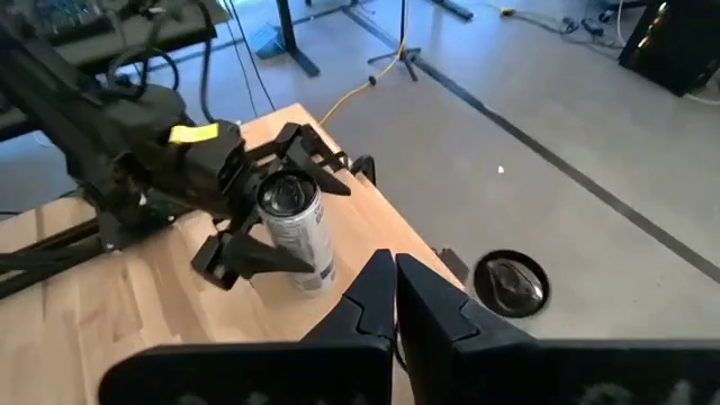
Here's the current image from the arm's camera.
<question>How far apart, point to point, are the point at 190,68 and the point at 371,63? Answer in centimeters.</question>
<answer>~127 centimeters</answer>
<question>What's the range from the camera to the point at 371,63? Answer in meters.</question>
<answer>~2.52 meters</answer>
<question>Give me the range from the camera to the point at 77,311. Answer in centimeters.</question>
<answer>~58 centimeters</answer>
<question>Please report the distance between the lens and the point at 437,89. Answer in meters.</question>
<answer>~2.32 meters</answer>
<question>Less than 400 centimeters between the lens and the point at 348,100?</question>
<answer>Yes</answer>
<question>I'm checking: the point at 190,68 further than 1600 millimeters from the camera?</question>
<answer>Yes</answer>
